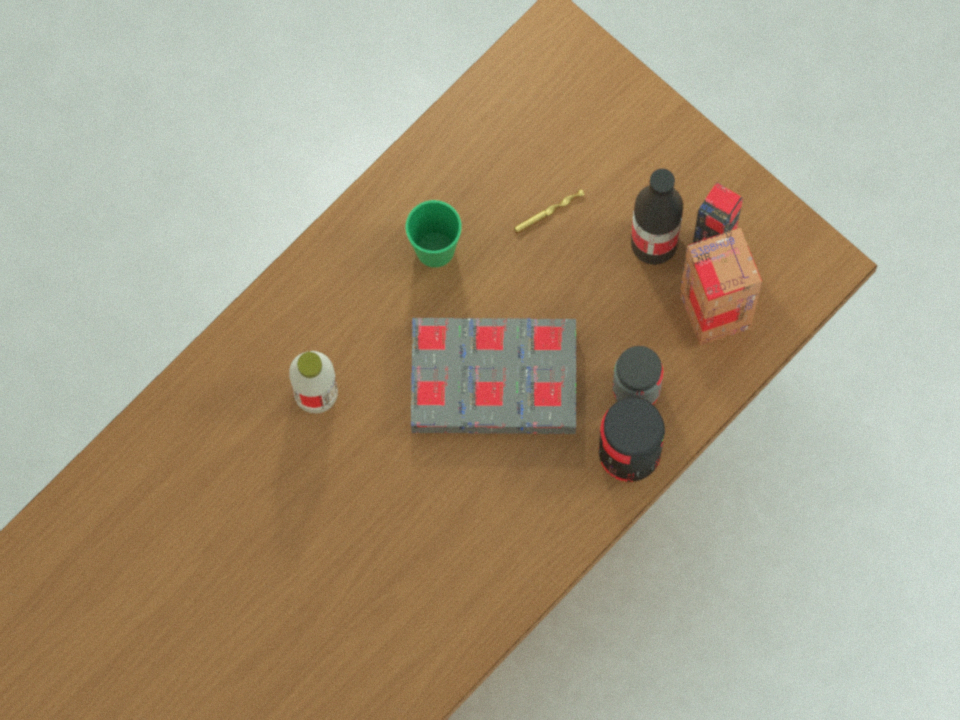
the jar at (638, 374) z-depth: 3.85 m
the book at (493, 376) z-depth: 3.91 m
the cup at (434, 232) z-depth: 4.00 m
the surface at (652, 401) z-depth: 3.91 m
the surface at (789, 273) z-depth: 3.98 m
